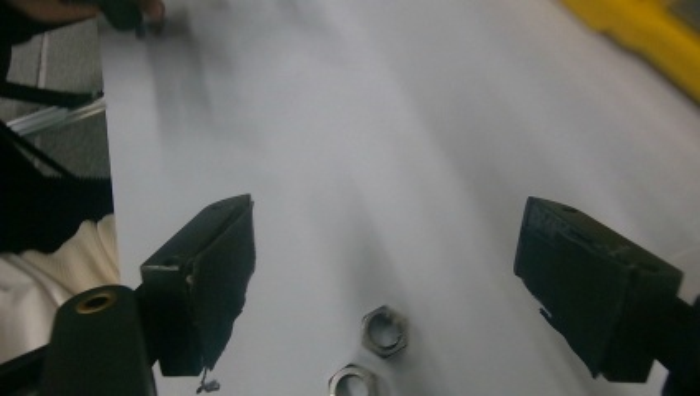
Prompt: In the actual world, the spot at pixel column 299, row 91 is how far from the spot at pixel column 231, row 18?
Response: 10.3 centimetres

Prompt: Does the spot at pixel column 453, row 27 lie farther from the camera than the spot at pixel column 284, row 207?
Response: yes

Prompt: Now determine: the spot at pixel column 395, row 210 or the spot at pixel column 299, row 91, which is farther from the camera?
Response: the spot at pixel column 299, row 91

